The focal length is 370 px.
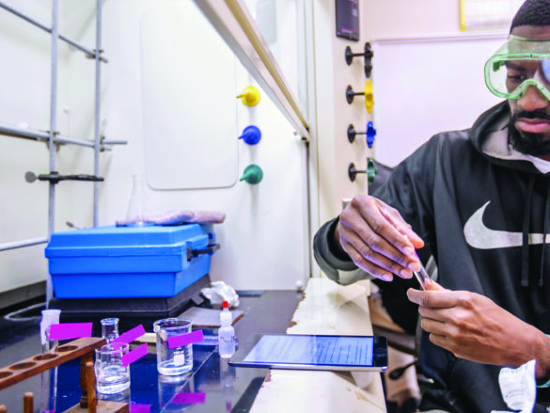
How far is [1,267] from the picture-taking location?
127cm

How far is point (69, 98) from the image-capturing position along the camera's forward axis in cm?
160

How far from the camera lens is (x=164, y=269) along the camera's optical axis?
3.38 ft

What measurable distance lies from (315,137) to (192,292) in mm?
714

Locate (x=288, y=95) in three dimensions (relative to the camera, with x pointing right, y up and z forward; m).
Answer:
(0.04, 0.29, 0.97)

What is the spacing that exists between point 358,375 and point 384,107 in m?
1.27

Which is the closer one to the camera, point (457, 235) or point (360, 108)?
point (457, 235)

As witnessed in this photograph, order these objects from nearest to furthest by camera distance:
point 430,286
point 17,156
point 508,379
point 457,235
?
point 508,379 → point 430,286 → point 457,235 → point 17,156

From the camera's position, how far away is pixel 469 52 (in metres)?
1.25

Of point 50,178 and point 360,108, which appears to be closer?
point 50,178

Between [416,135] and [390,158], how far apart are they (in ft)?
0.87

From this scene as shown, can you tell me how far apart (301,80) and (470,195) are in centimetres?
74

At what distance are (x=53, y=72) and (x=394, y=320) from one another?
152 cm

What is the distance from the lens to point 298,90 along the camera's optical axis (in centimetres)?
135

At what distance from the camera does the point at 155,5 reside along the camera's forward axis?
1513mm

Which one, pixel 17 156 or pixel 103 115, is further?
pixel 103 115

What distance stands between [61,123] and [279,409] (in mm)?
1453

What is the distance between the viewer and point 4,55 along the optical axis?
1277mm

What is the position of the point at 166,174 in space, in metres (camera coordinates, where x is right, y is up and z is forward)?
(-0.44, 0.13, 1.55)

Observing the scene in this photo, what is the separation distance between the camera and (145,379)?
2.35 feet

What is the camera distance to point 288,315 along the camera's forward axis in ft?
3.69

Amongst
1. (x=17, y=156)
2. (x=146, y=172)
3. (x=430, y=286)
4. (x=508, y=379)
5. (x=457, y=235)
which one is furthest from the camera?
(x=146, y=172)

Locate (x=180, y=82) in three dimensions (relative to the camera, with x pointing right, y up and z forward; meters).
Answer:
(-0.37, 0.50, 1.51)
